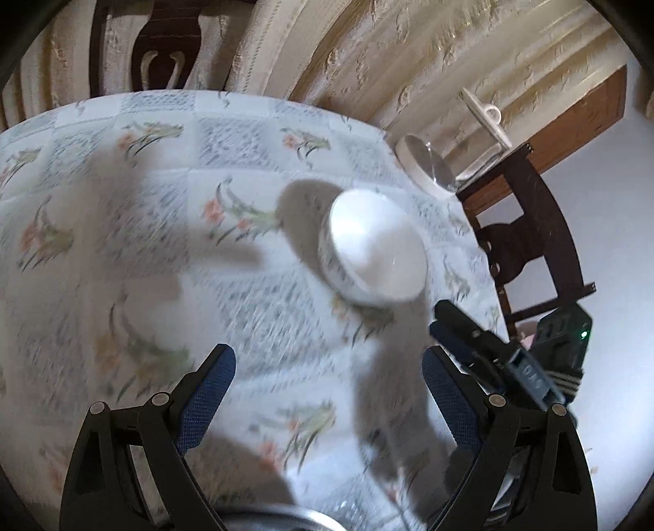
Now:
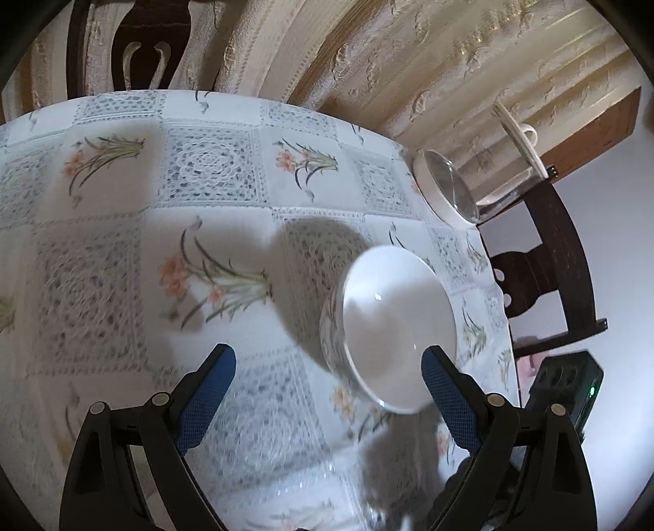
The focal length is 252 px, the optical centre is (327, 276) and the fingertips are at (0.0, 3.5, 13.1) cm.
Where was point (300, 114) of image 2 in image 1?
[299, 108]
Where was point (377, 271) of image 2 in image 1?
[358, 209]
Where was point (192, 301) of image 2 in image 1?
[225, 228]
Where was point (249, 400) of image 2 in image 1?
[264, 299]
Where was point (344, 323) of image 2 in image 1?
[334, 240]
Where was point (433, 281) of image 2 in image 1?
[403, 219]
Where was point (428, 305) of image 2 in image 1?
[403, 241]
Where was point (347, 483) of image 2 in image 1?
[344, 384]
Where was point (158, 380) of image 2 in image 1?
[196, 281]
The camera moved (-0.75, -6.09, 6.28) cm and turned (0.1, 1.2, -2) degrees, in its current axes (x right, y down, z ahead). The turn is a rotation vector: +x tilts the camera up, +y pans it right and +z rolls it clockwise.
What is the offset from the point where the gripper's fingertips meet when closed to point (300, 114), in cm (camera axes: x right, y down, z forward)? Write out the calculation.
In image 1: (299, 108)
Lens distortion: too large to triangulate
Depth by eye ≈ 24.6 cm
Right of the camera ≈ -3.2 cm
Down from the camera ≈ -18.7 cm
From the fingertips = (right, down, depth) - fingertips = (-3.2, -18.7, 24.6) - (0.0, 3.5, 13.1) = (-3.2, -22.2, 11.5) cm
Between the fingers? no
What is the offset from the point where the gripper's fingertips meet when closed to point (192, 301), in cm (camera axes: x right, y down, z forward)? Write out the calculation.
In image 1: (225, 228)
Lens distortion: too large to triangulate
Depth by eye ≈ 14.1 cm
Right of the camera ≈ -8.4 cm
Down from the camera ≈ 1.6 cm
From the fingertips = (right, down, depth) - fingertips = (-8.4, 1.6, 14.1) - (0.0, 3.5, 13.1) = (-8.4, -1.9, 1.0) cm
Between the fingers? no
